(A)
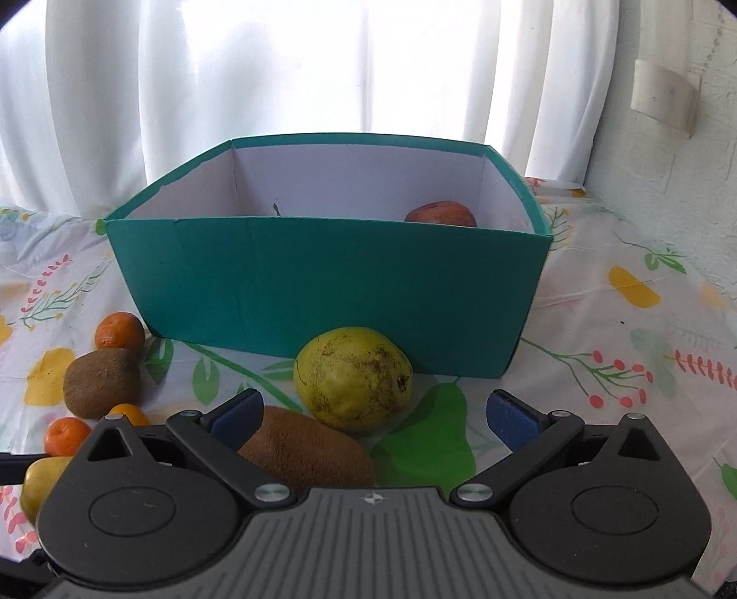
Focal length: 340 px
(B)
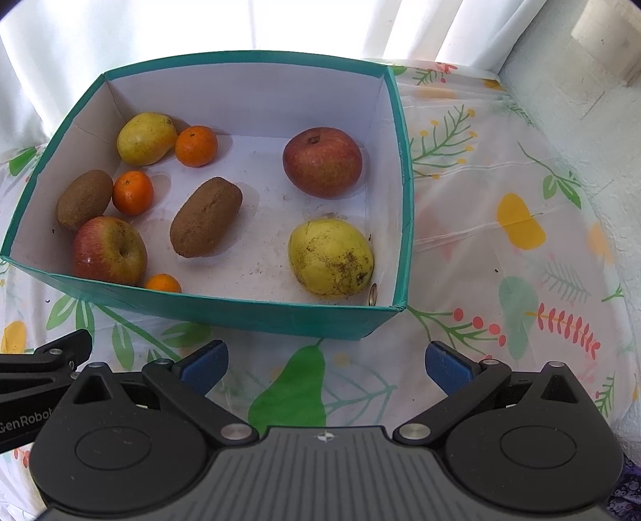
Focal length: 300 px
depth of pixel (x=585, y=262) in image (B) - 28 centimeters
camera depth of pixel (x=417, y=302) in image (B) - 25 centimeters
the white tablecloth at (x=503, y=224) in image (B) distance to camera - 29 centimeters
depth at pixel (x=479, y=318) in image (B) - 25 centimeters
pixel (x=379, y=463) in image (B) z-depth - 5 centimeters
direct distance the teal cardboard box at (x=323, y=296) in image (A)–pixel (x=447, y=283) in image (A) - 7 centimeters
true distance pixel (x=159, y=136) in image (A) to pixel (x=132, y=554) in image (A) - 48 centimeters
